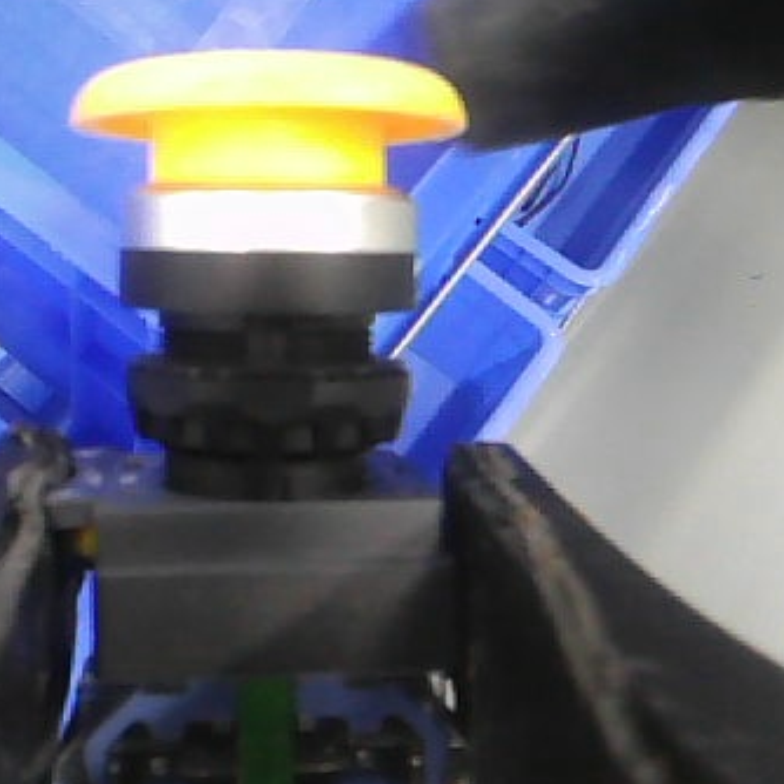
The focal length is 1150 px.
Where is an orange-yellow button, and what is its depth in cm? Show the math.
Pixel: (231, 118)
Edges: (73, 118), (463, 118)
Apparent span = 463 − 73 = 390 px
Physical span ≈ 3.9 cm
Depth = focal length × physical span / apparent span = 1150 × 3.9 / 390 = 11.5 cm
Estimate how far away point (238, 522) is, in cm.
10.7
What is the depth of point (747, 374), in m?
1.339
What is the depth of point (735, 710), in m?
0.073
